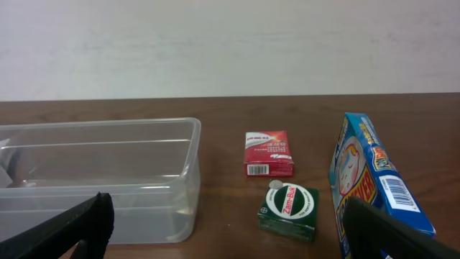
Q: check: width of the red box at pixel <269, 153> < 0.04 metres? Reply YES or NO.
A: NO.
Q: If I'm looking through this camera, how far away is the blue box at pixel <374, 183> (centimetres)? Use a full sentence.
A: The z-distance from the camera to the blue box at pixel <374, 183> is 19.9 centimetres.
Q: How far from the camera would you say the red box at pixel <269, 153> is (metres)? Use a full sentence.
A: From where the picture was taken, the red box at pixel <269, 153> is about 0.342 metres away.
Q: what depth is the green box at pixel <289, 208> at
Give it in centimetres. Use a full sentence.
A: From the viewpoint of this photo, the green box at pixel <289, 208> is 26.5 centimetres away.
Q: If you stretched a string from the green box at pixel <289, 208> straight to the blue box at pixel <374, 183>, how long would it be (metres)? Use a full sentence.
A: Between the green box at pixel <289, 208> and the blue box at pixel <374, 183>, the distance is 0.097 metres.
